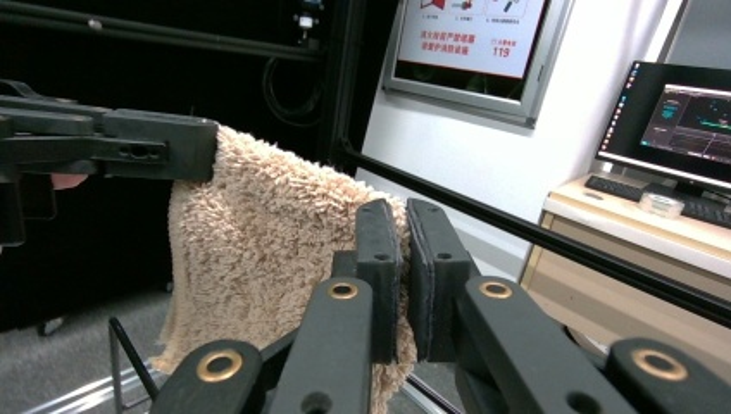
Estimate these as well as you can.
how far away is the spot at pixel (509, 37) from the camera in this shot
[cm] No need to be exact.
115

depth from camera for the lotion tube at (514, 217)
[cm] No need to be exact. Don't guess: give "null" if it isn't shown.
null

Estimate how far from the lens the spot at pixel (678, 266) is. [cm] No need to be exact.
97

